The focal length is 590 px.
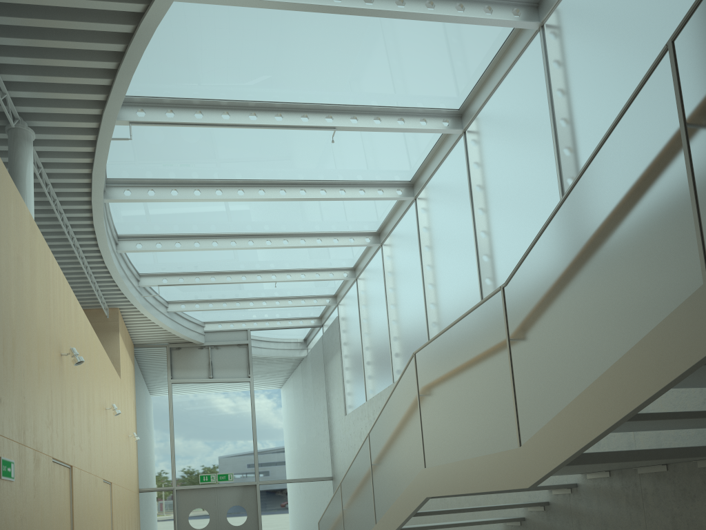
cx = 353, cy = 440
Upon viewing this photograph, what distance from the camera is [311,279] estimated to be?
472 inches

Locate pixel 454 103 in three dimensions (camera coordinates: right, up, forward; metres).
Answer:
(1.23, 4.09, 7.11)

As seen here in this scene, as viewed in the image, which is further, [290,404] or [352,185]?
[290,404]

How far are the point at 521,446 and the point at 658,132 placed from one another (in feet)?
5.56

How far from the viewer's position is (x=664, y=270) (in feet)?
7.85

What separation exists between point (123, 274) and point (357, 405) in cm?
524

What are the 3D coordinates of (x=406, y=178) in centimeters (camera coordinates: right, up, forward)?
(80, 393, 878)

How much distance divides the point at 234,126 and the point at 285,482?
9.35 m

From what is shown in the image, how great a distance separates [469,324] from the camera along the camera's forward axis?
4061mm

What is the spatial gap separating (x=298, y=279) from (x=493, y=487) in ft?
29.8

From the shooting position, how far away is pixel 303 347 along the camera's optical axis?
15340 mm

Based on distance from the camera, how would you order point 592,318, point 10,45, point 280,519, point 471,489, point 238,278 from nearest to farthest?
point 592,318 → point 471,489 → point 10,45 → point 238,278 → point 280,519

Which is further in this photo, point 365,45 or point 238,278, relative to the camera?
point 238,278

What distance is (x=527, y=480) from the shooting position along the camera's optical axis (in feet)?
11.2

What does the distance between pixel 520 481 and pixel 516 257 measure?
3698 mm

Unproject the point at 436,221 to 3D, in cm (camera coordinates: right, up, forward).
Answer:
(118, 309, 828)

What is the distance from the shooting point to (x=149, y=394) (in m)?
14.2

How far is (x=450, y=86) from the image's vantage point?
22.3 feet

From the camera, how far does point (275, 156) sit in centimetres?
771

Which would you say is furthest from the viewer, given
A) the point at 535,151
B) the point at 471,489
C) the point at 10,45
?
the point at 535,151

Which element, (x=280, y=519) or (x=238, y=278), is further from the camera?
(x=280, y=519)

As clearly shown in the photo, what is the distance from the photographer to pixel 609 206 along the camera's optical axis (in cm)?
268

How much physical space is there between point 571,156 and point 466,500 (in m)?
4.14
